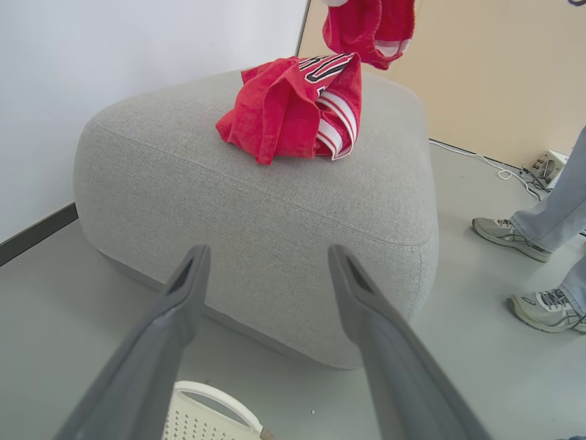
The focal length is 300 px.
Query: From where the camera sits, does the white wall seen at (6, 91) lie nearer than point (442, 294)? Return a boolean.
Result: true
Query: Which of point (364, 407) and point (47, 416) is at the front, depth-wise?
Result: point (47, 416)
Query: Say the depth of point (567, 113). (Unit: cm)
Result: about 151.5 centimetres
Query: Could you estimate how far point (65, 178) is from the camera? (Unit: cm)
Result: about 58.7 centimetres
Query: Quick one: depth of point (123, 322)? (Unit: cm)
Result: about 49.2 centimetres
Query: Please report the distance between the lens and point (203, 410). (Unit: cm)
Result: about 30.5 centimetres
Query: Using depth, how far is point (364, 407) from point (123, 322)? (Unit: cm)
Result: about 42.6 centimetres
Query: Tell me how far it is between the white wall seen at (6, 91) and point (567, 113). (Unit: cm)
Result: about 218.0 centimetres
